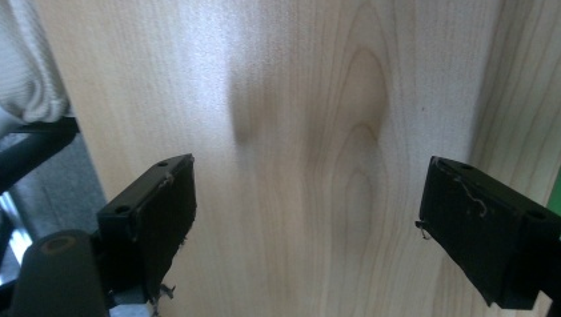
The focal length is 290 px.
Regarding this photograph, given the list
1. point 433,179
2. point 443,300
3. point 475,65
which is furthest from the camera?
point 443,300

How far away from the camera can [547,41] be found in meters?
0.103

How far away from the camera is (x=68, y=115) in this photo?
8.39 inches

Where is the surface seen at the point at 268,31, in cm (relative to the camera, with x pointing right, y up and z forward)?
(-0.5, 4.8, 10.9)

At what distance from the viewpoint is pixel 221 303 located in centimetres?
17.4

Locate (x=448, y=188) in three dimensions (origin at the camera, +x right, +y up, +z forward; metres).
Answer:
(0.048, -0.008, 0.082)

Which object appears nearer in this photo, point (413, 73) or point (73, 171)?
point (413, 73)

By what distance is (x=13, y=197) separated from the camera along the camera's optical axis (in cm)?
91.7

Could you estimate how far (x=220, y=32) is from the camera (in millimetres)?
110

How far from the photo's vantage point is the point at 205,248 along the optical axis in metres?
0.156

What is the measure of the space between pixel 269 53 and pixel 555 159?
12.6 cm

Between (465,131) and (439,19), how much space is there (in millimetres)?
46

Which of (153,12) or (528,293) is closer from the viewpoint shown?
(528,293)

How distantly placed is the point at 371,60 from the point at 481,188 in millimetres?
61

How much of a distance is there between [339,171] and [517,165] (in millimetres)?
76

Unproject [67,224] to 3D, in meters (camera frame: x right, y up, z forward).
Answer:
(-0.710, -0.220, 0.955)

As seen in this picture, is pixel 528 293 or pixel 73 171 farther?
pixel 73 171

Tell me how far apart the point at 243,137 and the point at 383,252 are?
92mm

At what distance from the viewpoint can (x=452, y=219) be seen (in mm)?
81

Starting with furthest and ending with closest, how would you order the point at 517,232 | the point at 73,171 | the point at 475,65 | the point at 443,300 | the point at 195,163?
the point at 73,171 → the point at 443,300 → the point at 195,163 → the point at 475,65 → the point at 517,232

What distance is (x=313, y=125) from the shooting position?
0.123m

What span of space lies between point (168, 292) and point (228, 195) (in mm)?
75

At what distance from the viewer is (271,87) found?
11.8 cm
